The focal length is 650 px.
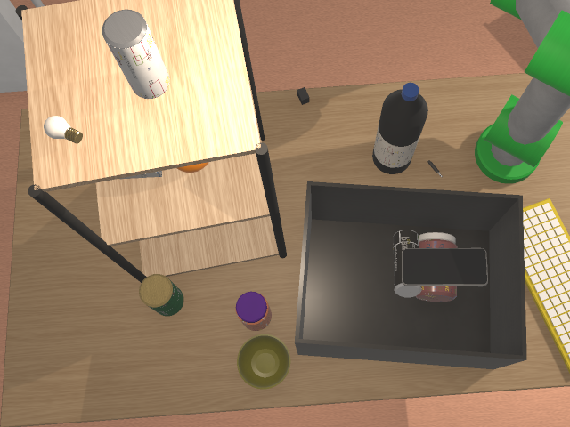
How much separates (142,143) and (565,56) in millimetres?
623

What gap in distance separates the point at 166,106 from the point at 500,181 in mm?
835

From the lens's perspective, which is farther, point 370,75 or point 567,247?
point 370,75

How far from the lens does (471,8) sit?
261.9 cm

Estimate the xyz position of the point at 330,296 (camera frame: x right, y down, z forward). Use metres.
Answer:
(0.097, 0.176, 1.376)

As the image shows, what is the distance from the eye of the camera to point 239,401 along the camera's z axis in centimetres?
132.3

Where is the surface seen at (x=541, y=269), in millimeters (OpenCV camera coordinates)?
(538, 117, 1358)

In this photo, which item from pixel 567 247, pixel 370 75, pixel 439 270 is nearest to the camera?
pixel 439 270

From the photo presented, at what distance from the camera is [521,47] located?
2555 mm

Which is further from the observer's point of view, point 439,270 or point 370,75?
point 370,75

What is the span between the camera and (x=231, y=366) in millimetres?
1345

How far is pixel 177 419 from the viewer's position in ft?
7.189

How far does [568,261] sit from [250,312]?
2.221 ft

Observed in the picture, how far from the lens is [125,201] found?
3.777 ft

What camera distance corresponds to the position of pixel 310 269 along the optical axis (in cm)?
139.6

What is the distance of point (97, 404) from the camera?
133.5 cm

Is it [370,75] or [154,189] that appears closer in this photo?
[154,189]

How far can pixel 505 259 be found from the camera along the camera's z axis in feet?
4.132

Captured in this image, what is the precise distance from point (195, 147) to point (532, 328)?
0.851 m

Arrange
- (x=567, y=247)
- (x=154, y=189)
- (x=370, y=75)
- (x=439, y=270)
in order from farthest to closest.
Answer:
1. (x=370, y=75)
2. (x=567, y=247)
3. (x=439, y=270)
4. (x=154, y=189)

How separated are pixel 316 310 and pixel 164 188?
1.410ft

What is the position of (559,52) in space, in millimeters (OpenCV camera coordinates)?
(406, -239, 953)

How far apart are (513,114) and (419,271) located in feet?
1.154
